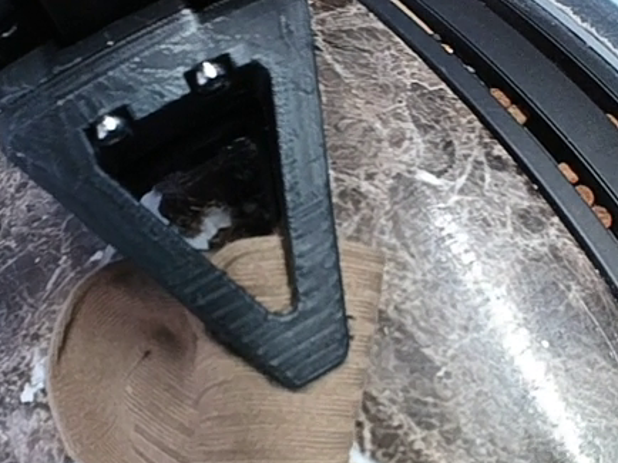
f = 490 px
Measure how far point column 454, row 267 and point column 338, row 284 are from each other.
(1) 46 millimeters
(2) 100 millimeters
1
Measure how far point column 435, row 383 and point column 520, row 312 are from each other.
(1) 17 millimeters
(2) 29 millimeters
2
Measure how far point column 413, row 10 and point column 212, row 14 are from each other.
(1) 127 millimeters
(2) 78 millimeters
1
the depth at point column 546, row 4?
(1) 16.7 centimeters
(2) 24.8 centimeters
1
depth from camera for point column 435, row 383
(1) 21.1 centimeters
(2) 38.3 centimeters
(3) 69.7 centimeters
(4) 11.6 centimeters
4
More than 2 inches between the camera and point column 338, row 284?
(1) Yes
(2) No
1
